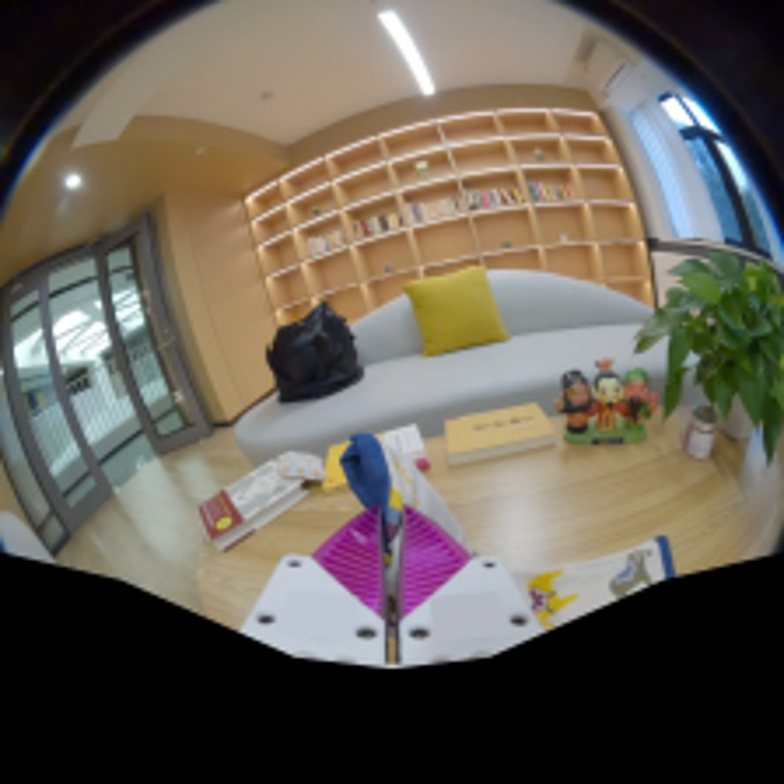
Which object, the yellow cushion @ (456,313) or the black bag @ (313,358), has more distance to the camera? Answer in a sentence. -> Looking at the yellow cushion @ (456,313) and the black bag @ (313,358), the one further back is the yellow cushion.
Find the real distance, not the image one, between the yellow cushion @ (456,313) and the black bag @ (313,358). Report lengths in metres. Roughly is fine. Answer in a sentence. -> The yellow cushion @ (456,313) and the black bag @ (313,358) are 0.67 m apart.
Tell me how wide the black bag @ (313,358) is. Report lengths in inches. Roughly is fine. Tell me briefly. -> The black bag @ (313,358) has a width of 13 in.
